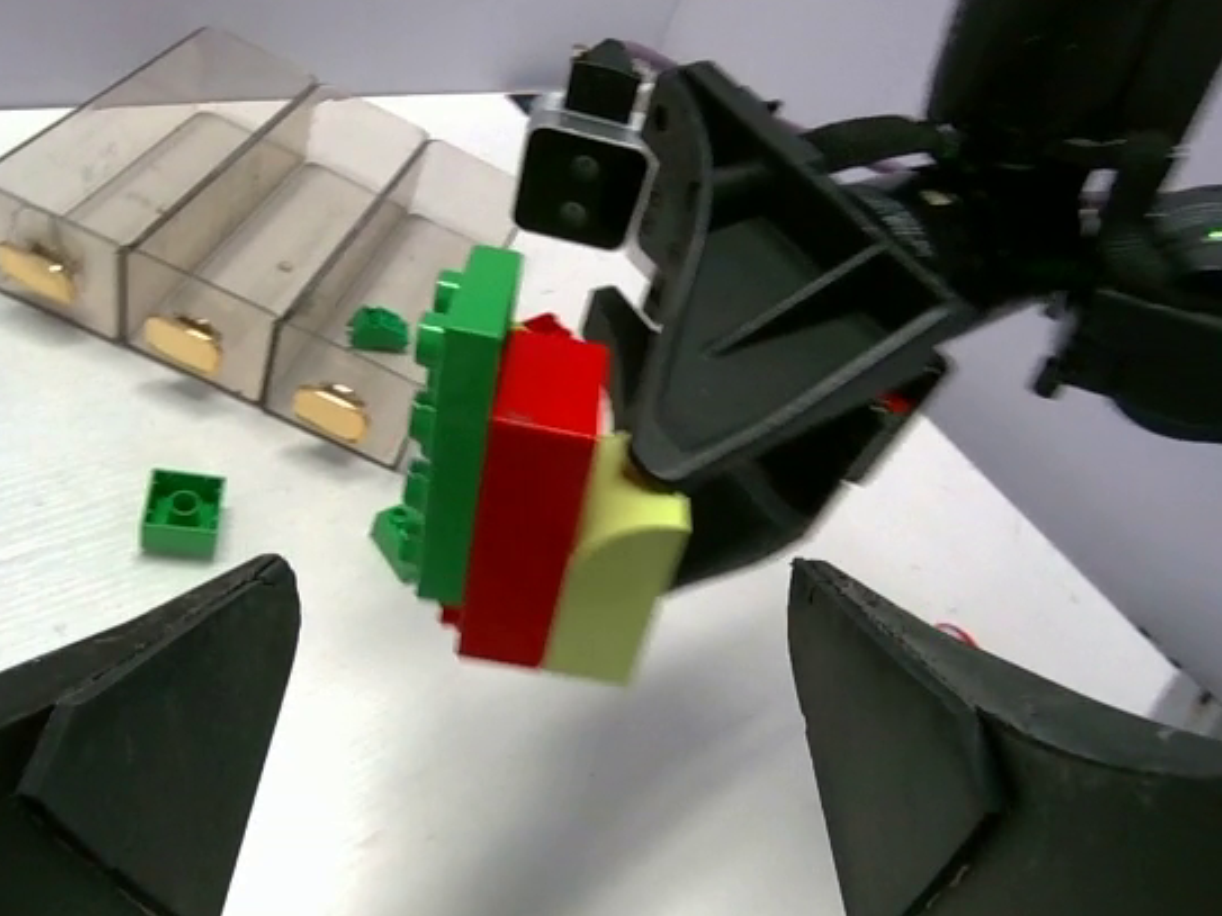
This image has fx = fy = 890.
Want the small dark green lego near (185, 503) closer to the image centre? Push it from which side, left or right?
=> left
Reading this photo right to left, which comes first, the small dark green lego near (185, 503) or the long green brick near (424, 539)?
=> the long green brick
